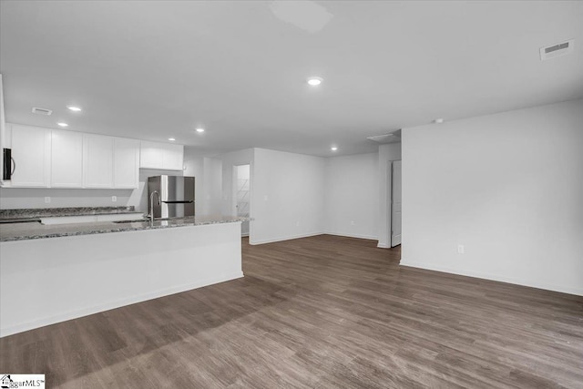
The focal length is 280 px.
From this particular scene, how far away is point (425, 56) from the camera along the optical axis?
232 cm

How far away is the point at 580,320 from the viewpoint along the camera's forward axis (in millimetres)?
2736

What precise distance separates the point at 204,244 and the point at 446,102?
11.9ft

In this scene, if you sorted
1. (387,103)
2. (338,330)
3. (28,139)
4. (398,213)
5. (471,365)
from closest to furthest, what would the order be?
(471,365) → (338,330) → (387,103) → (28,139) → (398,213)

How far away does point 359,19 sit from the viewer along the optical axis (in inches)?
71.9

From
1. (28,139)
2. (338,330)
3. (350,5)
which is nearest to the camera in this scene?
(350,5)

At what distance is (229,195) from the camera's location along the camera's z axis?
24.7 ft

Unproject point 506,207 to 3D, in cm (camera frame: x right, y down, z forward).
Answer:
(299, 18, 387)

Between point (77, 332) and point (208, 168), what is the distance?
646 cm

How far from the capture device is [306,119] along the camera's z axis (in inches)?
167

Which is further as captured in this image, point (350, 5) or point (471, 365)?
point (471, 365)

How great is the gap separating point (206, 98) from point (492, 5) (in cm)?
277

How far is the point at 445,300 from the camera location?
10.7ft

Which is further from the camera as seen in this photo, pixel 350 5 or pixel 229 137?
pixel 229 137

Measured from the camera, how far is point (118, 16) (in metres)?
1.80

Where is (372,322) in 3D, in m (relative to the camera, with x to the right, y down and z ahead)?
(0.78, 1.23, 2.68)

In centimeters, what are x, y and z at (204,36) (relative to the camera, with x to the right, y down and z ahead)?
(-63, -115, 203)

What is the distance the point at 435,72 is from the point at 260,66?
5.37ft

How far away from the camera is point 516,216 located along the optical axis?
3801mm

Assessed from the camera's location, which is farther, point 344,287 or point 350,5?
point 344,287

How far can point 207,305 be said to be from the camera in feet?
10.2

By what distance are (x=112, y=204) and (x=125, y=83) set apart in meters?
3.73

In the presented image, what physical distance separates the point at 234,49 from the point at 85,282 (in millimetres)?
2752
